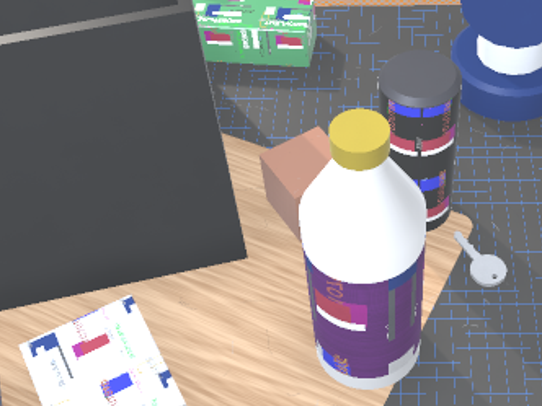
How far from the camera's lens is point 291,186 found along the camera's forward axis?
609 millimetres

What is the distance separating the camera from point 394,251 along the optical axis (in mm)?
450

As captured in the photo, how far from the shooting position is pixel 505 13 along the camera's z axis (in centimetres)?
62.6

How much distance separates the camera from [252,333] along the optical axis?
1.951ft

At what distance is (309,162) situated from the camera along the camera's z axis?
0.622m

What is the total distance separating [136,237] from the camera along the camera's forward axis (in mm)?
597

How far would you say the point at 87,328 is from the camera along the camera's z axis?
0.581 meters

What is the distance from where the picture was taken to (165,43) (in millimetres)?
482
